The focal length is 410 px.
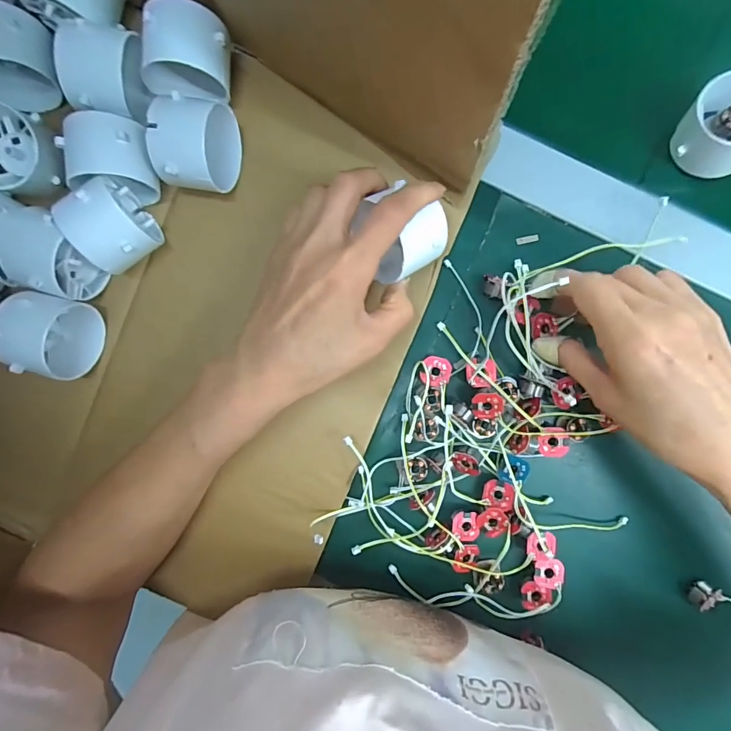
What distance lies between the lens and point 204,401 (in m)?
0.222

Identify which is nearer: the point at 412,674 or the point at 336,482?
the point at 412,674

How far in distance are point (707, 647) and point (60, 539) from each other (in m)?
0.435

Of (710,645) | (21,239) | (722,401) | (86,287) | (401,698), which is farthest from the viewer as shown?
(710,645)

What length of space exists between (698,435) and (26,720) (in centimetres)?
31.4

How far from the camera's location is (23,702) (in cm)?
16.8

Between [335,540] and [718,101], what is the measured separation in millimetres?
384

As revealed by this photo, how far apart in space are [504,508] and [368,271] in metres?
0.179

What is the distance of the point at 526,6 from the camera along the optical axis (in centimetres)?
32.4

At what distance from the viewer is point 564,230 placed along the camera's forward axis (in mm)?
279

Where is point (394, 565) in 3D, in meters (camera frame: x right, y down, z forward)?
(0.020, 0.139, 0.288)

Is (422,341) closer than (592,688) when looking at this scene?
No

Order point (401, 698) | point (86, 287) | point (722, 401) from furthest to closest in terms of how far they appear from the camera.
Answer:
1. point (86, 287)
2. point (722, 401)
3. point (401, 698)

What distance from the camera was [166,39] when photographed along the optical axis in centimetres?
22.5

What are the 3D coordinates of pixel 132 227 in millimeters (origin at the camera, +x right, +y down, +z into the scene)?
(-136, -80, 241)

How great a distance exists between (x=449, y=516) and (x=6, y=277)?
1.019 feet

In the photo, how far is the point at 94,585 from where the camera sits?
0.228 metres

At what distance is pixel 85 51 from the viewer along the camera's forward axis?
228 millimetres

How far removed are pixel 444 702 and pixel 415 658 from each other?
21 millimetres

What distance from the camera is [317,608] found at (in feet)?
0.718

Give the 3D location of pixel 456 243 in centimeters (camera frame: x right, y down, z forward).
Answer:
(6.1, -8.2, 27.9)

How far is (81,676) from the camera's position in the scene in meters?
0.190

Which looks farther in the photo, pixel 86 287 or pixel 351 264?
pixel 86 287
